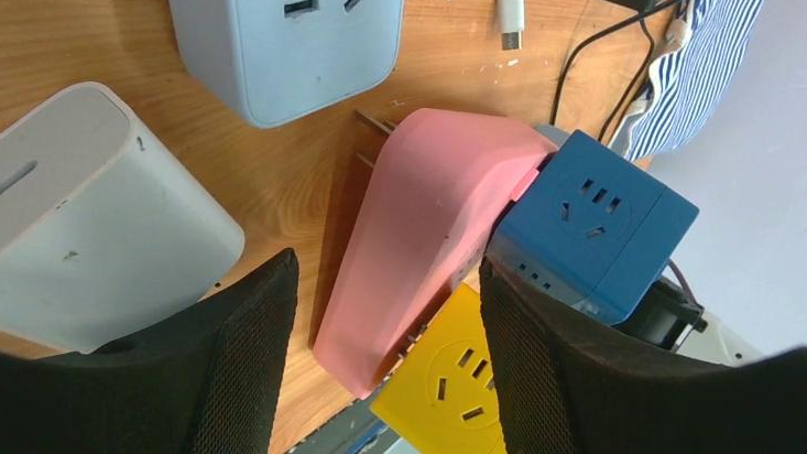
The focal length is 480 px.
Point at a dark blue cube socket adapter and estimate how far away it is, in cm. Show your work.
Position in the image: (592, 228)
Opposite edges: (527, 189), (660, 274)
Size in the image = √((660 − 527)² + (274 − 189)²) = 158 px
Real size ≈ 5.9 cm
Distance = focal length × real size ÷ size in the image = 480 × 5.9 ÷ 158 = 17.9 cm
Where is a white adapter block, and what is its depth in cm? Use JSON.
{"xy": [77, 239], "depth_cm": 7.7}
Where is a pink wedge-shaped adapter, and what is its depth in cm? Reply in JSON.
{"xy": [460, 159], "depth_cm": 13.4}
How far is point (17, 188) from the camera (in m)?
0.076
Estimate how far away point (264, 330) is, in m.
0.106
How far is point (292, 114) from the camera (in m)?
0.099
